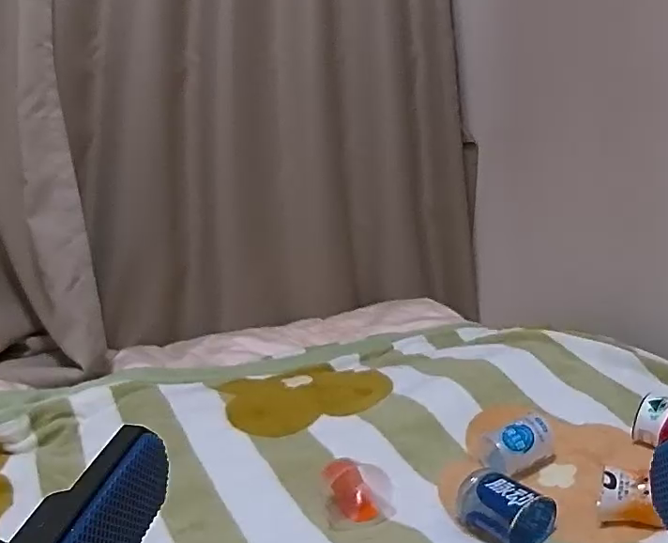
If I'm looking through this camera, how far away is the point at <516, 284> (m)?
1.304 meters
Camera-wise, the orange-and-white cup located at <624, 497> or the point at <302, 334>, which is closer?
the orange-and-white cup located at <624, 497>
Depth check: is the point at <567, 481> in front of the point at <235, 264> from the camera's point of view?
yes
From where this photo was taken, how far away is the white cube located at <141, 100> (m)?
not in this picture
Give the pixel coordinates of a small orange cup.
<355, 490>
